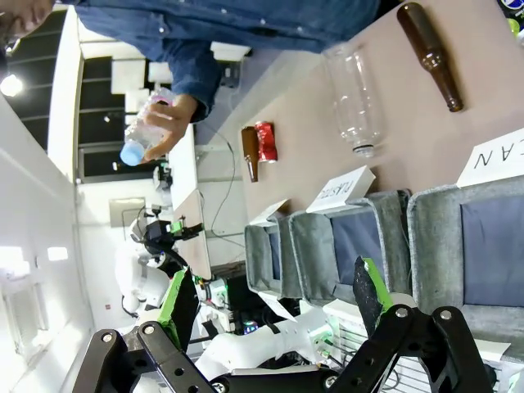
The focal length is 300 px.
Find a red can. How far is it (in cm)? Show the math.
Position in the image: (268, 155)
Endpoints: (263, 121), (268, 161)
Size in pixels = sqrt((268 - 263)^2 + (161 - 121)^2) = 40 px
Physical size: about 12.7 cm
Depth = focal length * physical size / size in pixels = 300 * 12.7 / 40 = 95.2 cm
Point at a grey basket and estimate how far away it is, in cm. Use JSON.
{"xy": [322, 286], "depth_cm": 69.1}
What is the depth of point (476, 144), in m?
0.356
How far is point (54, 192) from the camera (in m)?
3.929
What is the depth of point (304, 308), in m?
1.072
